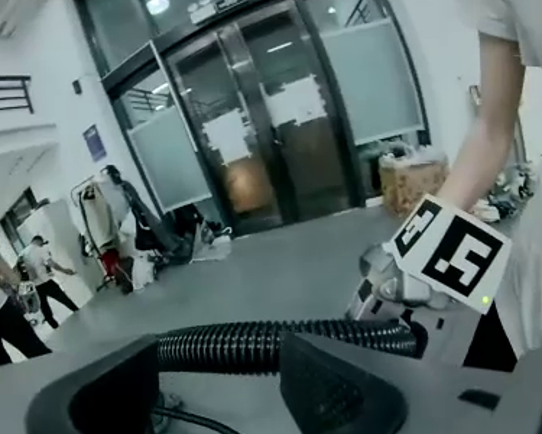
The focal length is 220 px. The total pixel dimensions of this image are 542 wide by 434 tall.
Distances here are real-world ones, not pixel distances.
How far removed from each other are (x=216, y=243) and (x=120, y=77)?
274.0 cm

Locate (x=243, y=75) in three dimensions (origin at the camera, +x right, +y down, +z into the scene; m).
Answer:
(-0.262, -1.651, 2.321)

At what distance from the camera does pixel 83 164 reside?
248.7 cm

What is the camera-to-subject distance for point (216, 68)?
2302mm

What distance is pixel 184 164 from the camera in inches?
111.15

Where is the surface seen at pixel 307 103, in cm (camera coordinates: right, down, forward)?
(44.4, -129.3, 240.9)

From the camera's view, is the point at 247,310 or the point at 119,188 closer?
the point at 247,310

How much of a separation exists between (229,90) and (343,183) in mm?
1772

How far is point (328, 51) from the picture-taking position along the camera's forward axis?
7.198 feet

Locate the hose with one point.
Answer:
[226,345]

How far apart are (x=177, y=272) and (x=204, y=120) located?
2.002m

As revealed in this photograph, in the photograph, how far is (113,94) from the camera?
2452 millimetres

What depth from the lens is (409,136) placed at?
2.517m

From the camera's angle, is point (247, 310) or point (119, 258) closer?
point (247, 310)

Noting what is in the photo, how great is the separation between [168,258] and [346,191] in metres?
2.553

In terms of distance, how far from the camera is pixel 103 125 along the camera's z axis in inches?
90.18

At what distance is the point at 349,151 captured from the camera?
256.5cm
